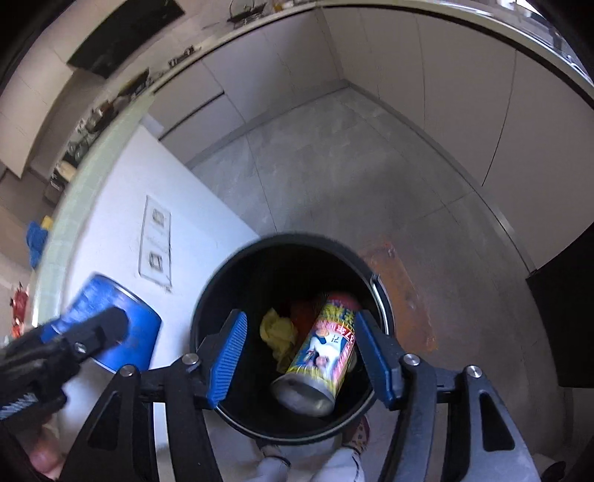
Q: Please compute the straight-line distance between pixel (147, 157) and pixel (421, 115).
[A] 1.890 m [B] 3.193 m [C] 1.119 m [D] 5.394 m
A: C
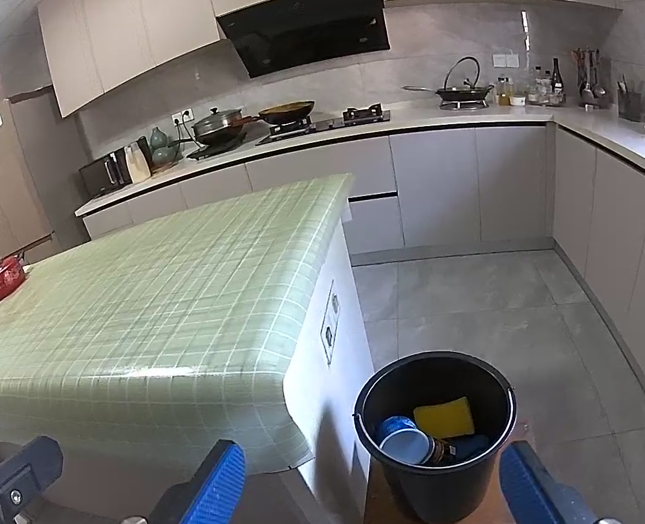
Q: Please compute the straight-line distance between pixel (503, 108) and pixel (629, 492).
[A] 1.869 m [B] 3.100 m
A: A
